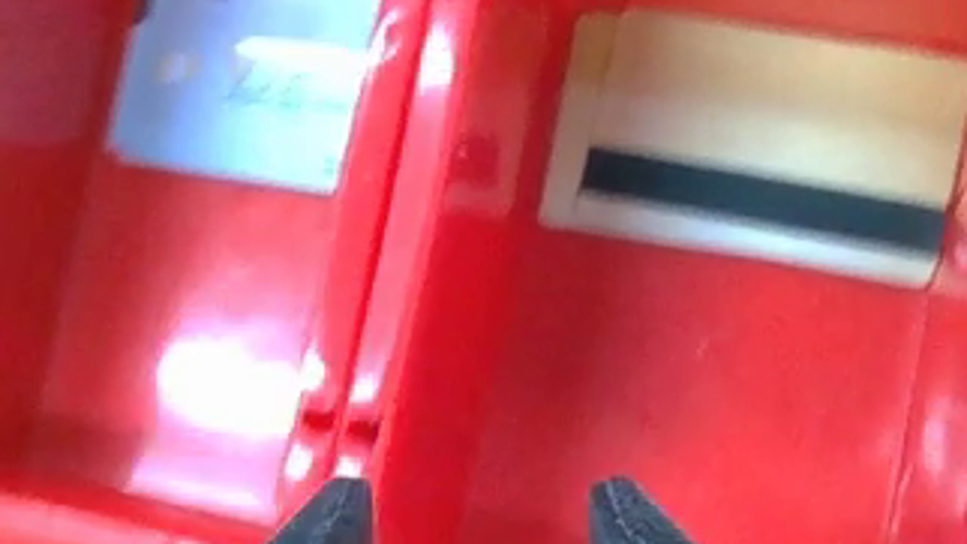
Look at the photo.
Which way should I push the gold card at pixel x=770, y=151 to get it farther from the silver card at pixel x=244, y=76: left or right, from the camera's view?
right

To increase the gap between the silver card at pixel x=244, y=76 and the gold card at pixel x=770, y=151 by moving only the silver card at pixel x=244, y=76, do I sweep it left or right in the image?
left

